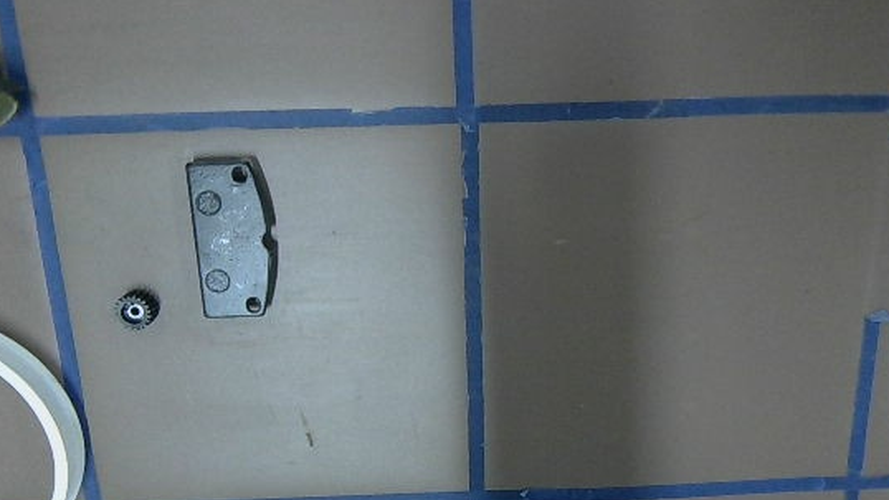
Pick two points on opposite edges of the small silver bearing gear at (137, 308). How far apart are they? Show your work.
Real size: about 2.3 cm
Edges: (120, 320), (155, 297)
Apparent size = sqrt((155 - 120)^2 + (320 - 297)^2) = 42 px
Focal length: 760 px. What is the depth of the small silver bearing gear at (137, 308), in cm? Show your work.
Distance from the camera = focal length * real size / apparent size = 760 * 2.3 / 42 = 41.6 cm
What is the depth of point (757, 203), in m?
0.440
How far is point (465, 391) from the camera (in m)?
0.467
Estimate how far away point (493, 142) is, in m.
0.426
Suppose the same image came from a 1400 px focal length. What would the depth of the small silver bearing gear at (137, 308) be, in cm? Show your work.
Distance from the camera = focal length * real size / apparent size = 1400 * 2.3 / 42 = 76.7 cm
